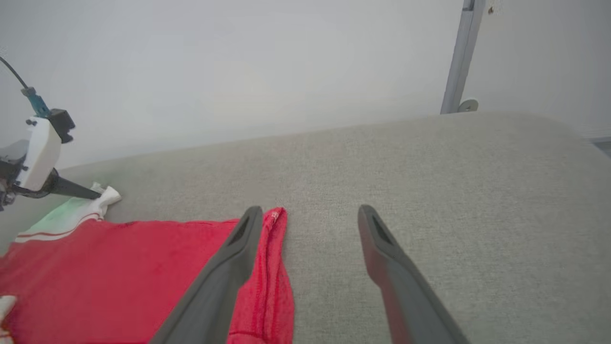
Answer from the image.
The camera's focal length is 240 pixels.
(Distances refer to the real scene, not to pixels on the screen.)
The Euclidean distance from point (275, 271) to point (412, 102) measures 0.47m.
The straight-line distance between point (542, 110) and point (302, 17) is 0.64m.
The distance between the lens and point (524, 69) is 0.51m.
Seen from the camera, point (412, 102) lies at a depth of 0.51m.
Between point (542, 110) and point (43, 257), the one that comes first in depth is point (43, 257).
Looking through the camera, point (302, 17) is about 0.40m away.
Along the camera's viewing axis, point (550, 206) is 0.22m out.
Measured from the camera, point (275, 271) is 0.21m away.
